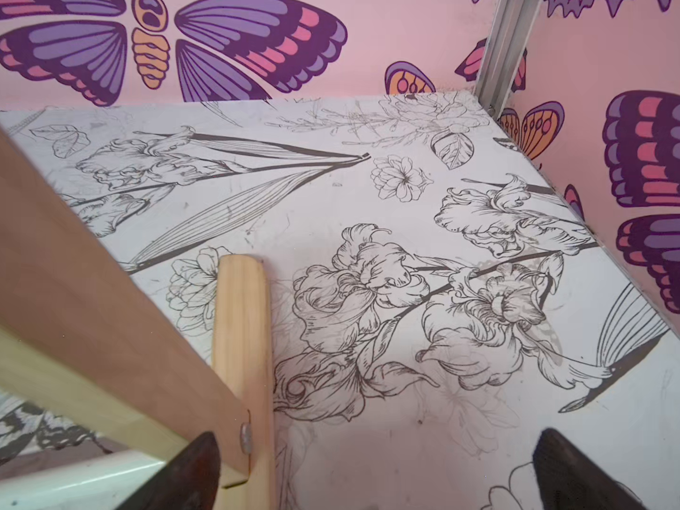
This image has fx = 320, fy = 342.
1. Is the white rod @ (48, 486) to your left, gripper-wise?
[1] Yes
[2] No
1
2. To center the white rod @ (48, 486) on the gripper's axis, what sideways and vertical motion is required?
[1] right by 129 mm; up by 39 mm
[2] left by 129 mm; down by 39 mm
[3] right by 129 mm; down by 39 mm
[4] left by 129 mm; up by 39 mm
2
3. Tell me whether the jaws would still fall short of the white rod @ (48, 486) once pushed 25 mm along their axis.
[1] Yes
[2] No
2
